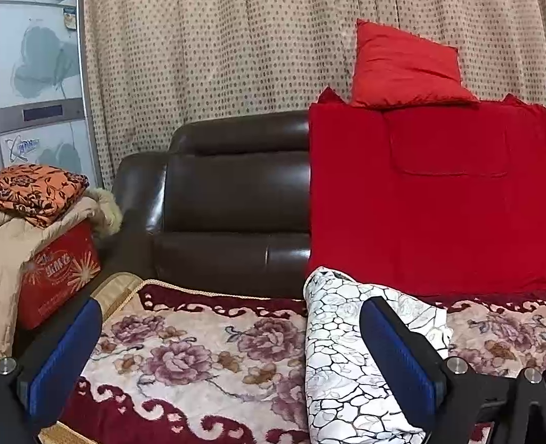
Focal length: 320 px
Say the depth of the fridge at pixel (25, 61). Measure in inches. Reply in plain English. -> The depth is 30.0 inches.
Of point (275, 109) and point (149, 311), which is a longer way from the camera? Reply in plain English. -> I'd go with point (275, 109).
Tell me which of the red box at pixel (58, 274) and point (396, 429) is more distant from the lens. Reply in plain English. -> The red box at pixel (58, 274).
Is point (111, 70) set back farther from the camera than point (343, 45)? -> Yes
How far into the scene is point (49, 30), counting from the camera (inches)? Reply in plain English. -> That's 32.2 inches.
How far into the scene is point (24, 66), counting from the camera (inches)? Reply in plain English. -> It's 30.2 inches away.
